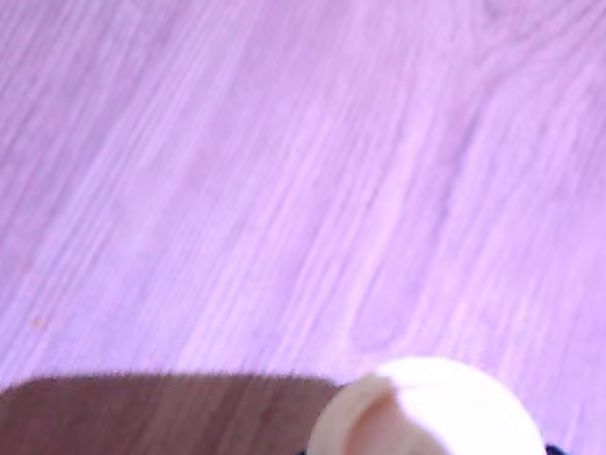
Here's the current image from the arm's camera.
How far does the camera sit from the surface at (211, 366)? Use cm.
17.0 cm
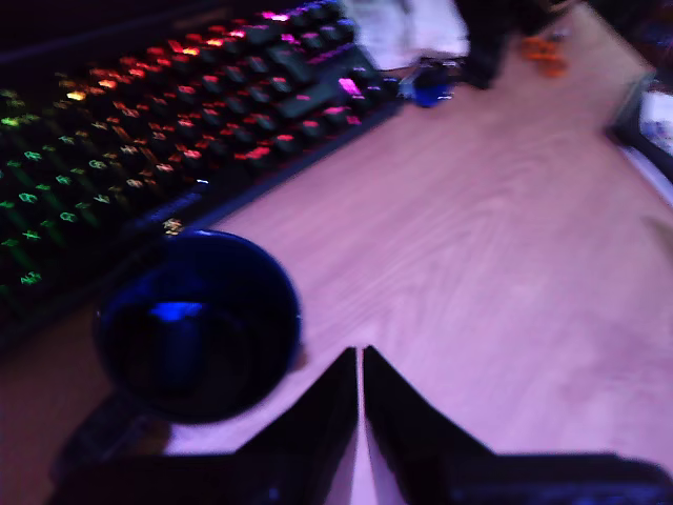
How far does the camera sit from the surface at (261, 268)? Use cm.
22.1 cm
